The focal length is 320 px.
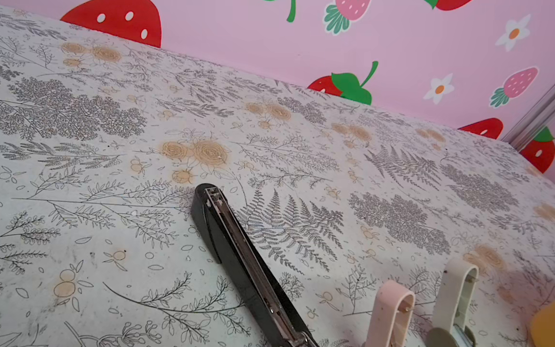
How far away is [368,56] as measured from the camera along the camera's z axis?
0.656 meters

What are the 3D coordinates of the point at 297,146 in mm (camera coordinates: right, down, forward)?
(23, -33, 450)

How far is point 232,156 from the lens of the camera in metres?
0.378

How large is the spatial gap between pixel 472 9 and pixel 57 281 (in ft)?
2.478

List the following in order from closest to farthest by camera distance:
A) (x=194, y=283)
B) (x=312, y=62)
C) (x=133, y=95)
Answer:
(x=194, y=283) < (x=133, y=95) < (x=312, y=62)

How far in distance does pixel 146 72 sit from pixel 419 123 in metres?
0.541

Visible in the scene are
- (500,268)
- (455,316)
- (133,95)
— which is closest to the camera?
(455,316)

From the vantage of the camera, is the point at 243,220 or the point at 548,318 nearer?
the point at 243,220

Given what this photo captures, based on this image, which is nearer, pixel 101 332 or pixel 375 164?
pixel 101 332

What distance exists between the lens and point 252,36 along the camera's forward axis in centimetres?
57.6

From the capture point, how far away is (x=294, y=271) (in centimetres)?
29.2

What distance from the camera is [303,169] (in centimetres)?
41.8

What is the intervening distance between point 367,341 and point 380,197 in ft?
0.759

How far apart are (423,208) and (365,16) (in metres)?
0.340

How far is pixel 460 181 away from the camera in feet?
1.885

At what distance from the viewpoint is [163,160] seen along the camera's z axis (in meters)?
0.326

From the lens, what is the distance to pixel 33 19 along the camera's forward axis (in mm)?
424

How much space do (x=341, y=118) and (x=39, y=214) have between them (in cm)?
46.7

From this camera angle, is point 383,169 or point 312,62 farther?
point 312,62

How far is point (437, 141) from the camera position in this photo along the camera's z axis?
2.196ft

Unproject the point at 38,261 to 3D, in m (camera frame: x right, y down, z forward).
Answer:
(-0.167, 0.057, 0.204)

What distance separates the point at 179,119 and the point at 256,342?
10.31 inches

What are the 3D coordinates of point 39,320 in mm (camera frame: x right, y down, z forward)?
(-148, 85, 180)
